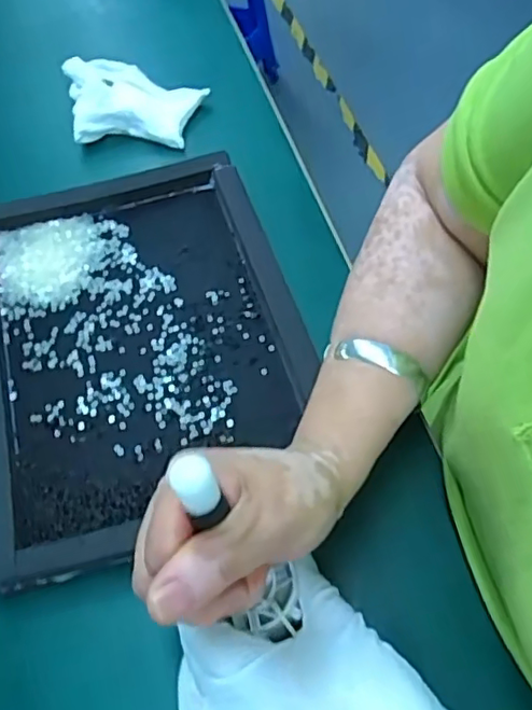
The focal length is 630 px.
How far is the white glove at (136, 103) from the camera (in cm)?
57.8
